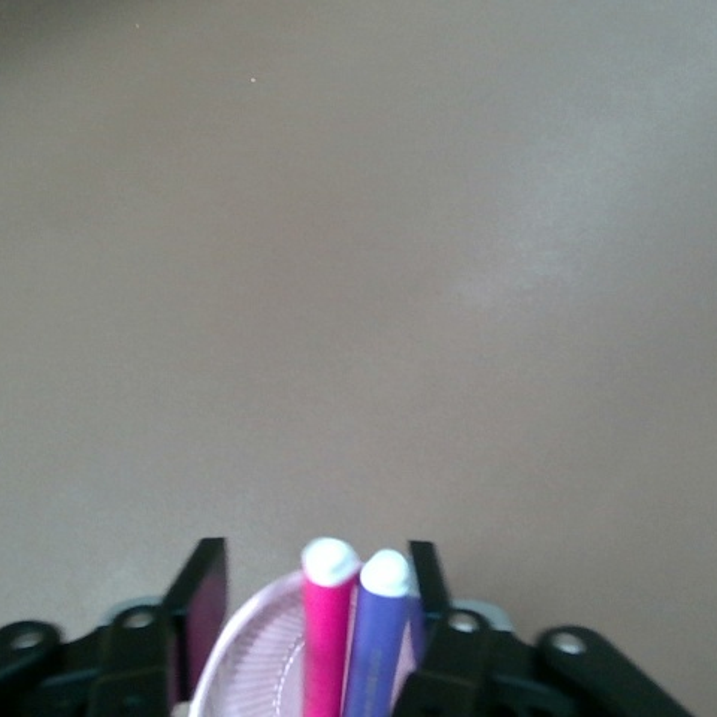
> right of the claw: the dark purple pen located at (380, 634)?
yes
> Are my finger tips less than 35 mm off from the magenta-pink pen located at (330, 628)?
yes
